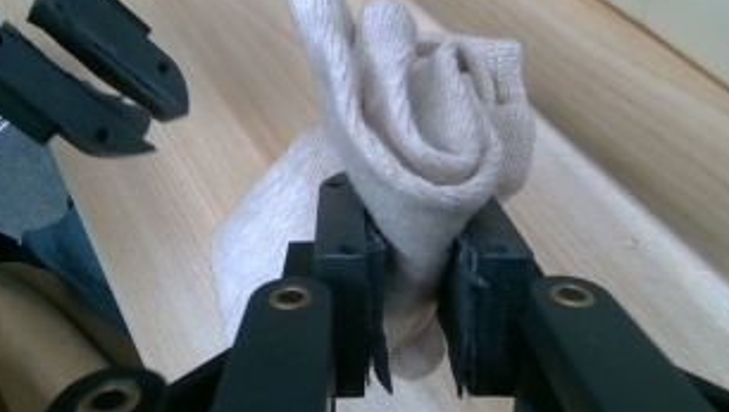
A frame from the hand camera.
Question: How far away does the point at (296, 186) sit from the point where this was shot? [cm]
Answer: 10.0

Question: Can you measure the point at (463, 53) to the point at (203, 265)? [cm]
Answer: 14.3

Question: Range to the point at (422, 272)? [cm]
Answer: 8.9

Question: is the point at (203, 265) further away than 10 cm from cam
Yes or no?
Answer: Yes.

